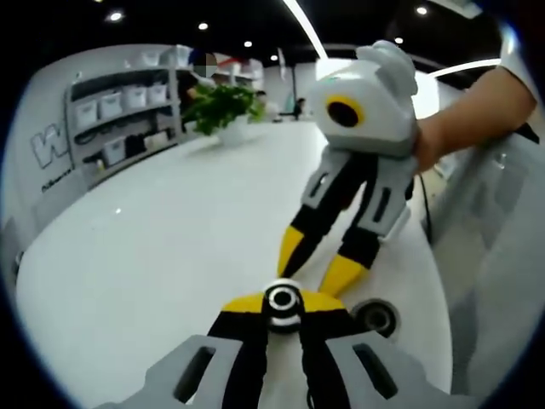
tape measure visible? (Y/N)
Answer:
N
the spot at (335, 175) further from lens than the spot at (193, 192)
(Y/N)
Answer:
N
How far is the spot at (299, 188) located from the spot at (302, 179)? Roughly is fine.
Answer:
5 cm
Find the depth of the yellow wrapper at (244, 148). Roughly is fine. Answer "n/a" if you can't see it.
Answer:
n/a
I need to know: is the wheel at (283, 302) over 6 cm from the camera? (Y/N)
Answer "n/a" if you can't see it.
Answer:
Y
